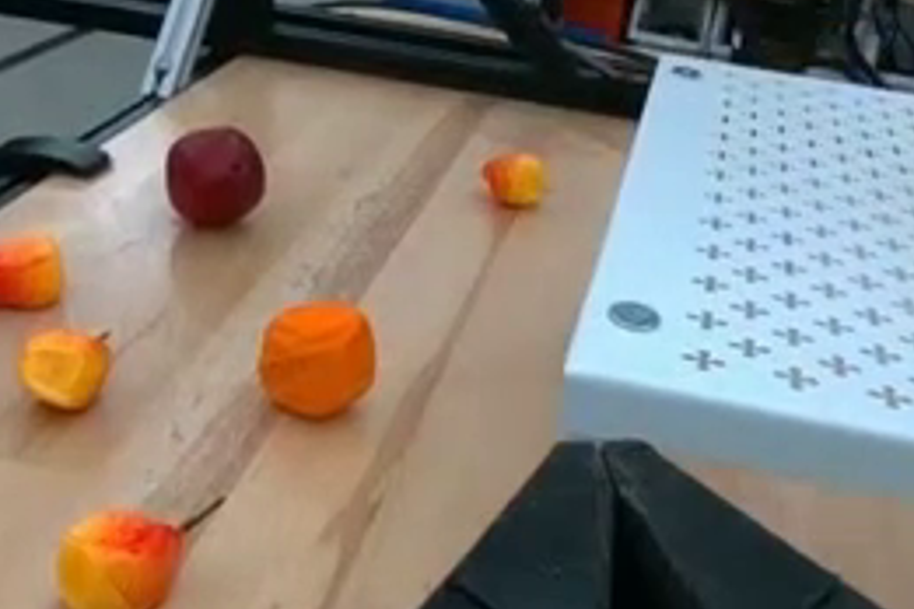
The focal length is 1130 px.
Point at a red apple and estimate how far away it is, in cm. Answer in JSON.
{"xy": [218, 180], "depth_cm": 52.6}
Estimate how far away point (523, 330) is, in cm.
48.4
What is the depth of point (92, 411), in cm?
39.8
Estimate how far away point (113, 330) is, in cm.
44.8
